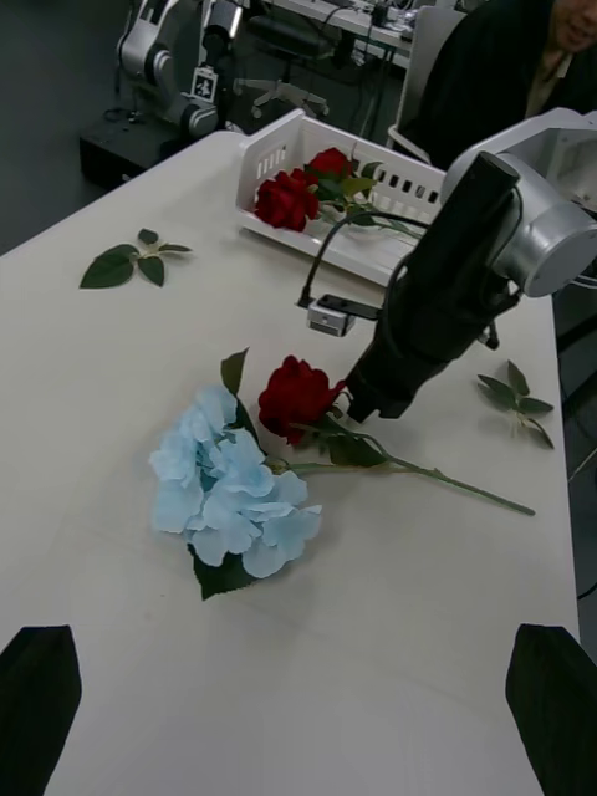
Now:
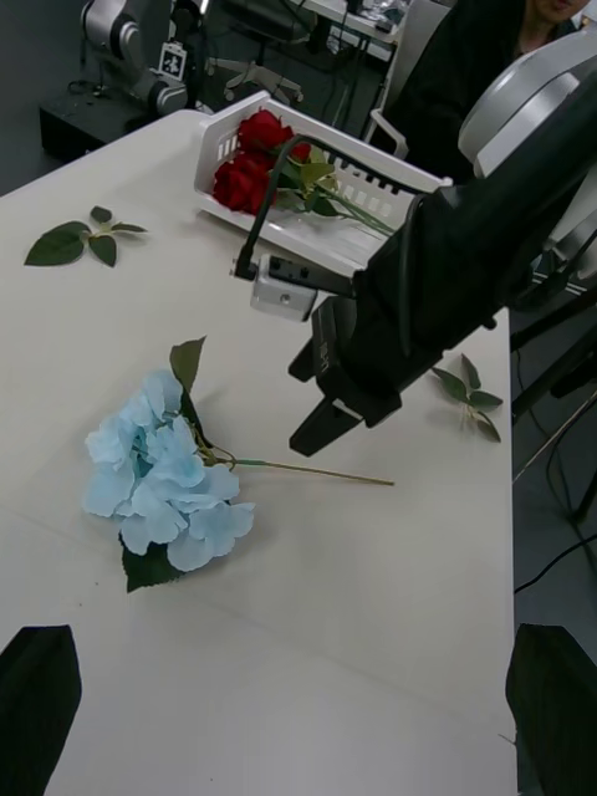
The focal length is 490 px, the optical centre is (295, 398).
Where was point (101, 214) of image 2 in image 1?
[148, 236]
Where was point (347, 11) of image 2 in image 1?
[372, 24]
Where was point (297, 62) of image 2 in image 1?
[322, 77]
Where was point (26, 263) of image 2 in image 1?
[81, 286]
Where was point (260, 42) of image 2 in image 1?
[286, 60]
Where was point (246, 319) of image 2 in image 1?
[292, 332]
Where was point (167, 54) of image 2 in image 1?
[199, 78]
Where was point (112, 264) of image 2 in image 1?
[161, 283]
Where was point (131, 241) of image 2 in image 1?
[177, 261]
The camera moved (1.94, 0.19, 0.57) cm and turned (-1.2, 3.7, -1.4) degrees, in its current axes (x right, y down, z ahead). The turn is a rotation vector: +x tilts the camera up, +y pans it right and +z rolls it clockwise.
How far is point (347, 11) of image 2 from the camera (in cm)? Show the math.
Same point in image 1: (372, 24)
Lens distortion: too large to triangulate
Estimated depth: about 235.2 cm
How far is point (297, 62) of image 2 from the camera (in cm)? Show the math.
Same point in image 1: (322, 77)
Lens distortion: small
Without the rotation = (322, 77) rotated by (1.2, -3.7, 1.4) degrees = (299, 63)
Disparity in x = 299 - 297 = 2 px, too small to triangulate
Estimated depth: about 389.0 cm
